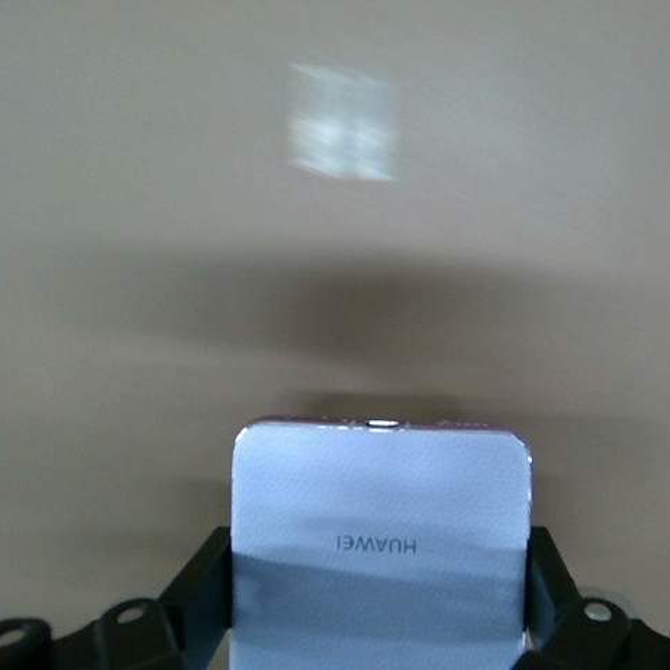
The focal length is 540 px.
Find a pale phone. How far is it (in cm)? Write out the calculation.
Location: (380, 529)
Opposite edges: (231, 543), (526, 545)
Apparent size = sqrt((526 - 231)^2 + (545 - 543)^2) = 295 px
True size: about 7.0 cm
Distance = focal length * true size / apparent size = 540 * 7.0 / 295 = 12.8 cm
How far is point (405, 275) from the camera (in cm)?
17.9
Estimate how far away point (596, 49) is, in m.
0.164
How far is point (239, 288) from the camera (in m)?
0.178
